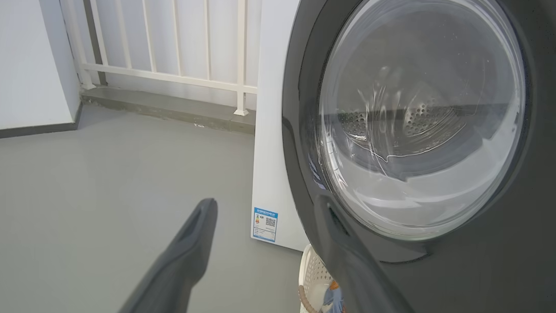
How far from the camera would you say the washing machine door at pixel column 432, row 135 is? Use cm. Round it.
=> 46cm.
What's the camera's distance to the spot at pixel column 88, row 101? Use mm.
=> 1274mm.
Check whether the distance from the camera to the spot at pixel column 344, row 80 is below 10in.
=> No.
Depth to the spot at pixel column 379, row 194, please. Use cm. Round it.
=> 50cm.
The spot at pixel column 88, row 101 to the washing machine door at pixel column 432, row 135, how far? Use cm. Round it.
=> 153cm.
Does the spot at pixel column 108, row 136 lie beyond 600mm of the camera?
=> Yes.
